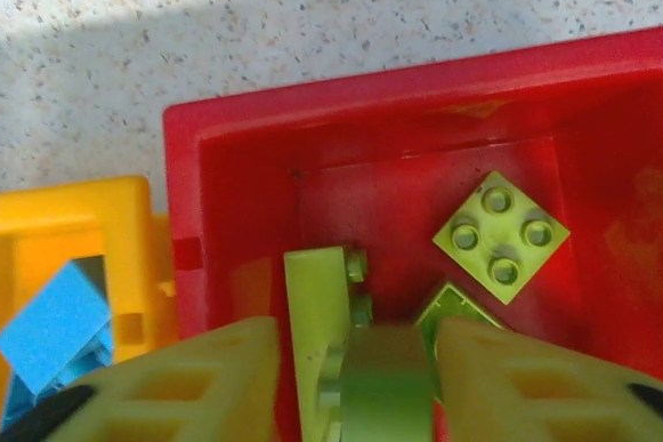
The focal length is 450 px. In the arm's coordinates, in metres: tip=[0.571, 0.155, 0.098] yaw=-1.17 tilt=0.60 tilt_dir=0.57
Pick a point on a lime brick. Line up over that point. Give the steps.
Lime brick: at (378, 391)
Where the gripper would land: (381, 291)
Offset right in the image ≈ 0.005 m
Offset up in the image ≈ -0.008 m
Image right, in the arm's axes = (cos(yaw), sin(yaw)) = (cos(-1.17), sin(-1.17)) = (0.390, -0.921)
Image up, in the arm's axes = (-sin(yaw), cos(yaw)) = (0.921, 0.390)
Move = offset right × image right + offset up × image up = 0.005 × (0.390, -0.921) + (-0.008) × (0.921, 0.390) = (-0.005, -0.008) m
New position = tip + move = (0.571, 0.155) + (-0.005, -0.008) = (0.566, 0.147) m
Length of the move = √((-0.005)² + (-0.008)²) = 0.009 m
Already lined up (within 0.02 m)? 0.009 < 0.02, so yes
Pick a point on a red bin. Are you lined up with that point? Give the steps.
Red bin: at (441, 82)
Where the gripper would land: (381, 291)
Offset right in the image ≈ 0.019 m
Offset up in the image ≈ 0.054 m
Image right, in the arm's axes = (cos(yaw), sin(yaw)) = (cos(-1.17), sin(-1.17)) = (0.390, -0.921)
Image up, in the arm's axes = (-sin(yaw), cos(yaw)) = (0.921, 0.390)
Move = offset right × image right + offset up × image up = 0.019 × (0.390, -0.921) + 0.054 × (0.921, 0.390) = (0.057, 0.004) m
New position = tip + move = (0.571, 0.155) + (0.057, 0.004) = (0.628, 0.159) m
Length of the move = √(0.057² + 0.004²) = 0.057 m
Lined up (within 0.02 m)? 0.057 ≥ 0.02, so no
